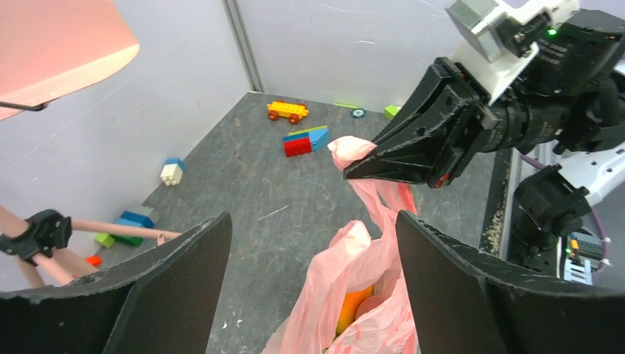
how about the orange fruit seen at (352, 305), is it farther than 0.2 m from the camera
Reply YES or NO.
YES
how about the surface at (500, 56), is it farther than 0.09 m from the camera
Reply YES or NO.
YES
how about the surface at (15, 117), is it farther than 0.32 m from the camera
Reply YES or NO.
YES
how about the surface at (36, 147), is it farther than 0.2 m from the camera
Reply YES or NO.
YES
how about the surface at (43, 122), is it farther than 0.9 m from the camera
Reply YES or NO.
NO
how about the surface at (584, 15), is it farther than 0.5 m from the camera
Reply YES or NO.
NO
